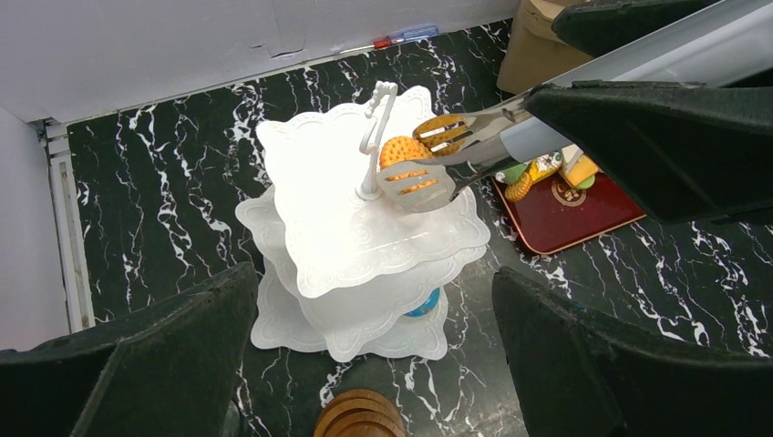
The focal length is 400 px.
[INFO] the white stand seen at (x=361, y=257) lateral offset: left: 0.011 metres
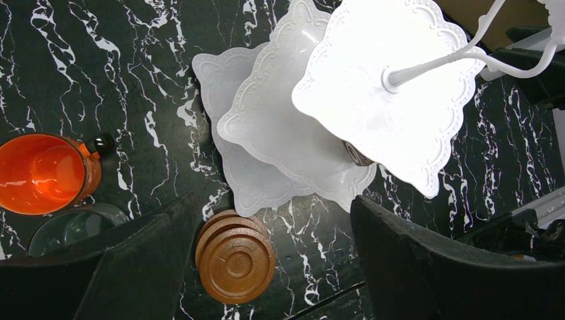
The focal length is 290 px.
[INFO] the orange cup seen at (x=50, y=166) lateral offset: left: 0.286 metres
